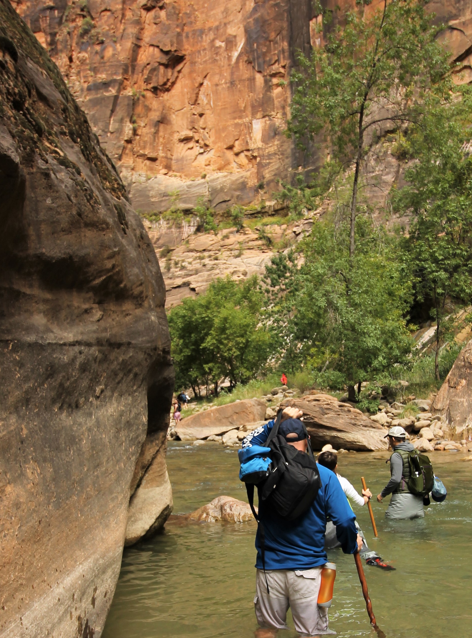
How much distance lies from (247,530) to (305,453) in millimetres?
4103

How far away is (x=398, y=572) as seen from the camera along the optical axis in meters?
5.93

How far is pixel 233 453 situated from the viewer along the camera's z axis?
50.5ft

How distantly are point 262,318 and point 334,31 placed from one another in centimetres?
2405

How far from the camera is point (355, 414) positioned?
15.3 meters

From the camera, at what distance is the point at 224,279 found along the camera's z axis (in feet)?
125

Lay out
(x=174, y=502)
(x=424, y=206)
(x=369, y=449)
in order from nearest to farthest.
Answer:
(x=174, y=502), (x=369, y=449), (x=424, y=206)

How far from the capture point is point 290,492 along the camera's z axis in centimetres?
377

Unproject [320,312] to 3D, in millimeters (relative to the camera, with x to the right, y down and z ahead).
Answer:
(2702, -202, 19749)

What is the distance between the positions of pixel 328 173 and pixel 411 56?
5.17 m

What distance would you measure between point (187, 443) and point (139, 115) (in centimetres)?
4201

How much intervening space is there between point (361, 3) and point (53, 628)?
1018 inches

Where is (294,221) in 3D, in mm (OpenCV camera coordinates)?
(4186, -7010, 44613)

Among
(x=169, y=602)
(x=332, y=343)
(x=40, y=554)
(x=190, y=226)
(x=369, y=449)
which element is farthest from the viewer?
(x=190, y=226)

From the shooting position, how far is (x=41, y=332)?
374cm

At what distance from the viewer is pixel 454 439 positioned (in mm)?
14189

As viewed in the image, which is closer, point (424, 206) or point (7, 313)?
point (7, 313)

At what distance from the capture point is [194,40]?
2138 inches

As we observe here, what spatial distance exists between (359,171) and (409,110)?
2841 mm

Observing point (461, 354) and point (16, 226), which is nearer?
point (16, 226)

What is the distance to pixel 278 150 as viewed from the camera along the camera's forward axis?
163 ft

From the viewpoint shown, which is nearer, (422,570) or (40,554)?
(40,554)

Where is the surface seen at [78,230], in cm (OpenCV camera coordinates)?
(-110, -62, 427)
